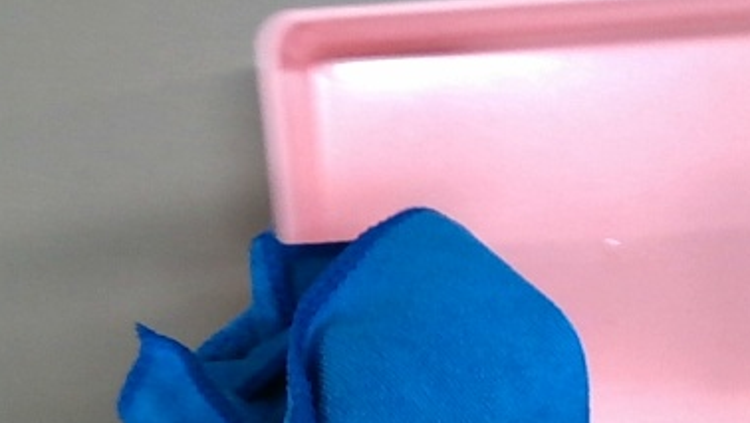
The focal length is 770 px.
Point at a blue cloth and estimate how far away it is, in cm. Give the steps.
Location: (395, 362)
Edges: (120, 414), (586, 404)
Size in pixels = sqrt((586 - 120)^2 + (414 - 404)^2) = 466 px
Physical size ≈ 10.0 cm
Distance = focal length * physical size / size in pixels = 770 * 10.0 / 466 = 16.5 cm
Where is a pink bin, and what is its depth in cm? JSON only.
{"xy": [741, 173], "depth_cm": 38.8}
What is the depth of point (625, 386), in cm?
41.0
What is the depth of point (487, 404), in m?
0.162
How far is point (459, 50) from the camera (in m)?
0.373
